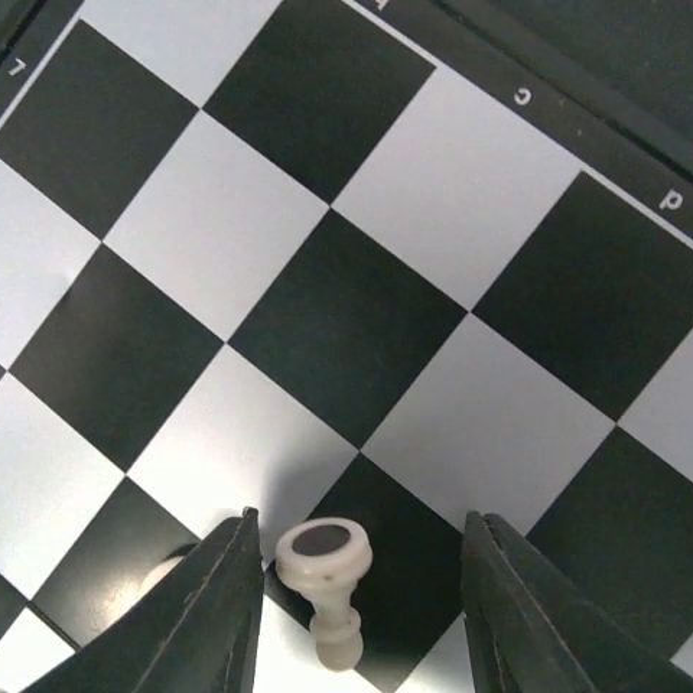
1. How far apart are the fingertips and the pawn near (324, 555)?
7 mm
